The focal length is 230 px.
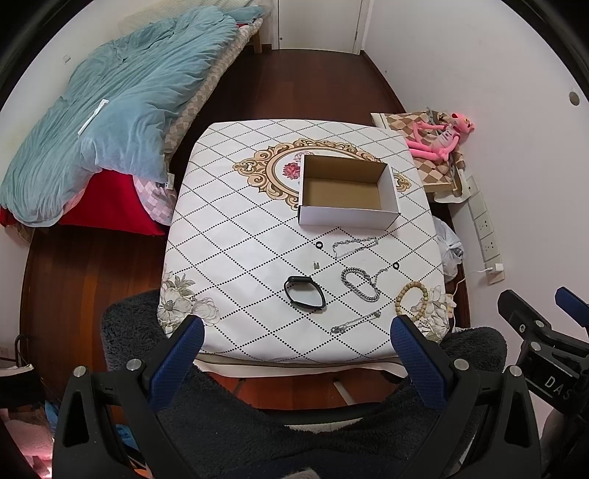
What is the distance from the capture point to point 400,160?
0.502m

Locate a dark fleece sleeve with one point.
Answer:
[294,448]

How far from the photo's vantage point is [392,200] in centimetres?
38.7

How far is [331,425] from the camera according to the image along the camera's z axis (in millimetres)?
315

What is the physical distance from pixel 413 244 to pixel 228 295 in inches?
14.65

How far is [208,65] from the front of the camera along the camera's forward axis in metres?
0.624

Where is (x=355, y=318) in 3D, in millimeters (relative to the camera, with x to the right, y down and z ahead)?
(103, 116, 367)

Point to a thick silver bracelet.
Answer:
(360, 284)

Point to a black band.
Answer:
(305, 293)

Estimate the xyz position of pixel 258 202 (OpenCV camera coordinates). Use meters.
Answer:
(-0.074, -0.097, 0.443)

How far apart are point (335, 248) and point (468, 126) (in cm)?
83.0

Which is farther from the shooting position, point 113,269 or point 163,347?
point 113,269

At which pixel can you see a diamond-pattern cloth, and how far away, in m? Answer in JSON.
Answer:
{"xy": [235, 235], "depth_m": 0.415}

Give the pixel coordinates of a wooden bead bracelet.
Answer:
[411, 298]

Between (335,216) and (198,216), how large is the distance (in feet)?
0.886

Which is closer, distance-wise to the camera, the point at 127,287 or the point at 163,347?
the point at 163,347

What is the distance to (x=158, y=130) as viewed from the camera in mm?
432

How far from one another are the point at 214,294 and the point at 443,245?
0.776 metres

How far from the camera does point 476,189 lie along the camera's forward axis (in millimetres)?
671

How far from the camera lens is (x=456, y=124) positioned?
2.108ft

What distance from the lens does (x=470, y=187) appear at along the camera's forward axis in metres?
0.706

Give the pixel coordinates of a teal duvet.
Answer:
[110, 110]

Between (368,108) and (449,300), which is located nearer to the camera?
(449,300)
